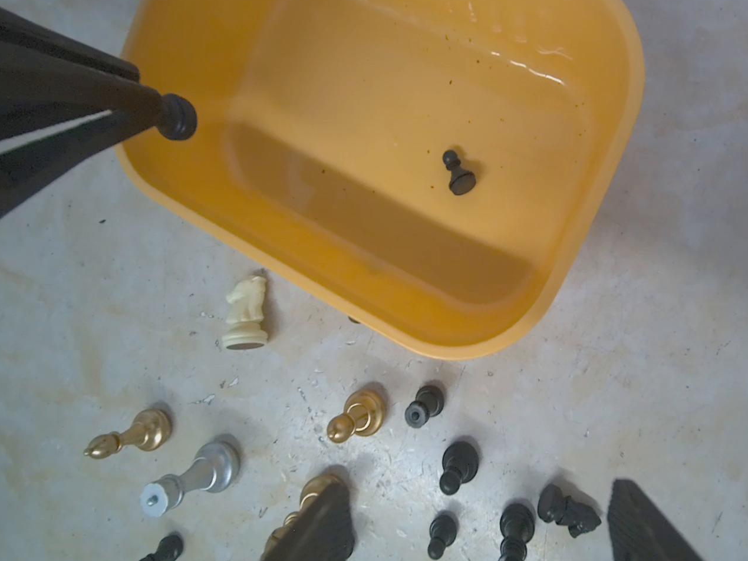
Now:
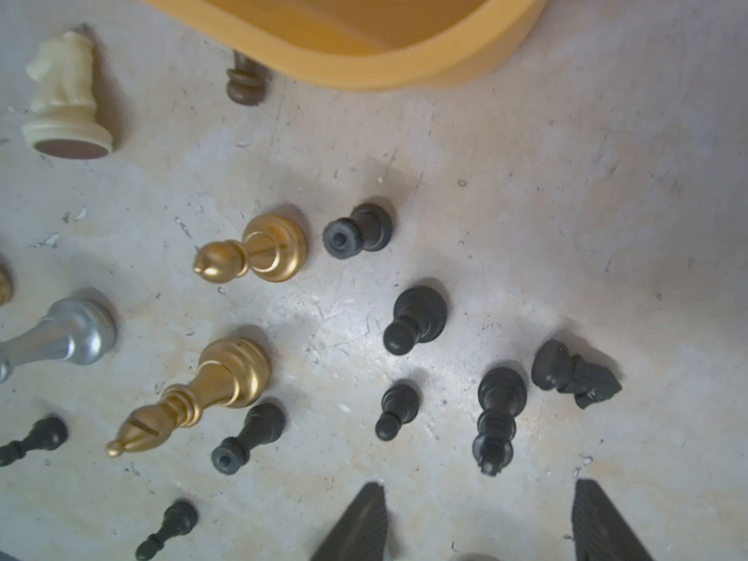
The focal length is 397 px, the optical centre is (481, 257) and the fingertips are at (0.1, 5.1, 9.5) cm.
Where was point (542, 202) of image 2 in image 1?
[542, 388]
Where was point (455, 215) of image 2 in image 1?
[485, 394]
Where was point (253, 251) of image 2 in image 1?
[356, 418]
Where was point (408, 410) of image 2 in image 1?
[449, 536]
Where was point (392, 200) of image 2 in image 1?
[444, 383]
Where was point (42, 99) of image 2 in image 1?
[235, 317]
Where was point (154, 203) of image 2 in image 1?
[285, 377]
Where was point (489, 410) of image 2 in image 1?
[508, 537]
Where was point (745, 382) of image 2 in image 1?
[687, 520]
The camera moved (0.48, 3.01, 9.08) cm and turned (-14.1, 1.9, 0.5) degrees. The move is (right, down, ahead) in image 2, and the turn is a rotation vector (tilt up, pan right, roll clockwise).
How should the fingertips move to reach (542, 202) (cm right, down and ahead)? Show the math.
Match in image 1: (542, 388)
Lens distortion: small, but non-square pixels can throw off triangulation
Depth ≈ 14.2 cm
Right of the camera = (x − centre x) × depth ÷ focal length = (542 − 481) × 14.2 ÷ 397 = 2.2 cm
Down from the camera = (y − centre y) × depth ÷ focal length = (202 − 257) × 14.2 ÷ 397 = -2.0 cm
From the fingertips = (right, down, depth) − fingertips = (2.2, -2.0, 14.2) − (0.1, 5.1, 9.5) = (2.1, -7.1, 4.7) cm
Between the fingers? no
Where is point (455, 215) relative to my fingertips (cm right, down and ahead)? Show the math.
Match in image 1: (485, 394)
Lens distortion: small, but non-square pixels can throw off triangulation
Depth ≈ 14.8 cm
Right of the camera = (x − centre x) × depth ÷ focal length = (455 − 481) × 14.8 ÷ 397 = -1.0 cm
Down from the camera = (y − centre y) × depth ÷ focal length = (215 − 257) × 14.8 ÷ 397 = -1.6 cm
From the fingertips = (right, down, depth) − fingertips = (-1.0, -1.6, 14.8) − (0.1, 5.1, 9.5) = (-1.1, -6.7, 5.3) cm
Between the fingers? no
